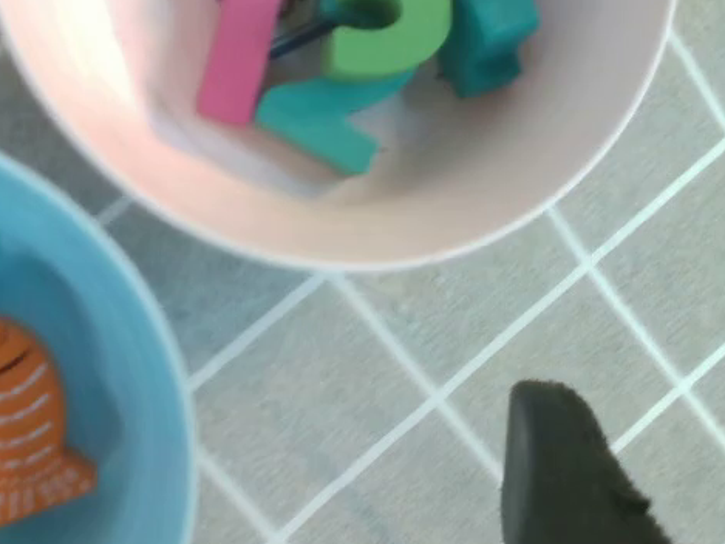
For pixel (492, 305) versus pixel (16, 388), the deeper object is pixel (492, 305).
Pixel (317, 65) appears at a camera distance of one hundred ninety-two millimetres.
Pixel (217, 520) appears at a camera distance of two hundred millimetres.
